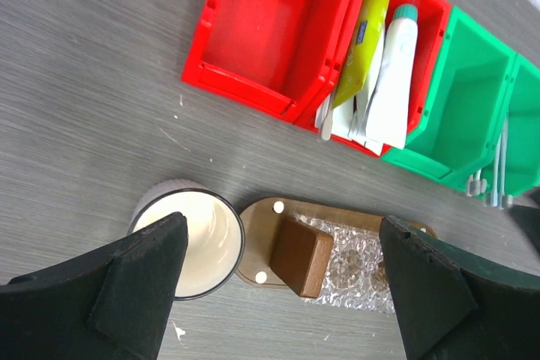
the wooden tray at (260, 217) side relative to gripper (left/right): left
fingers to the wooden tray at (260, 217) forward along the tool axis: 11.0 centimeters
